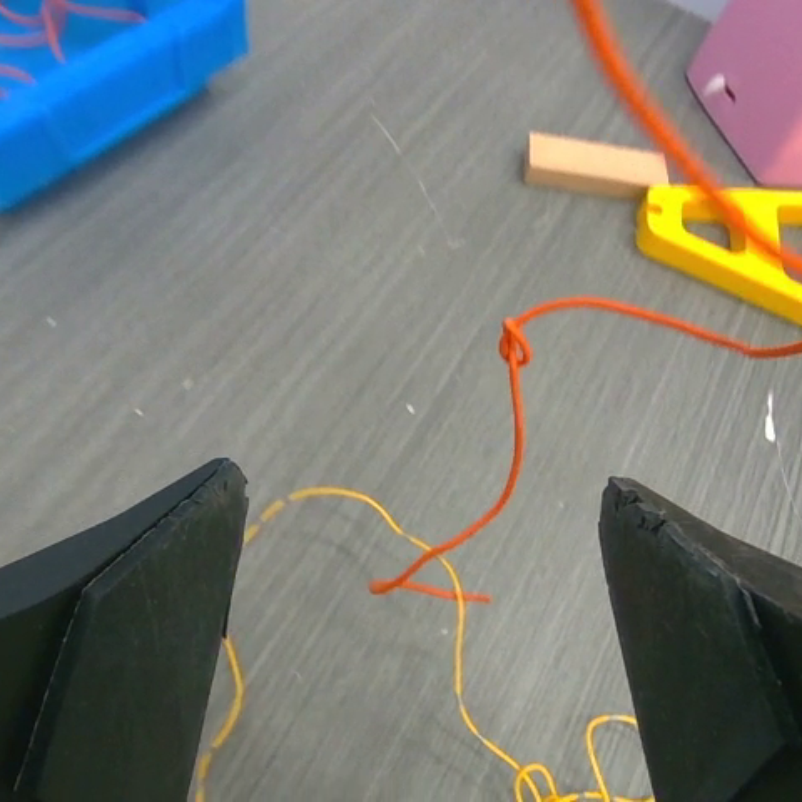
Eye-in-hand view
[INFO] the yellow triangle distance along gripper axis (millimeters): 194
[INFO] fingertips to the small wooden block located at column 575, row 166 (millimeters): 275
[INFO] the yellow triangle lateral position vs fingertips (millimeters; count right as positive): 149
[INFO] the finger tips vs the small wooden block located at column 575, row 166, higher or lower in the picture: lower
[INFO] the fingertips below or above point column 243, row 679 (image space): above
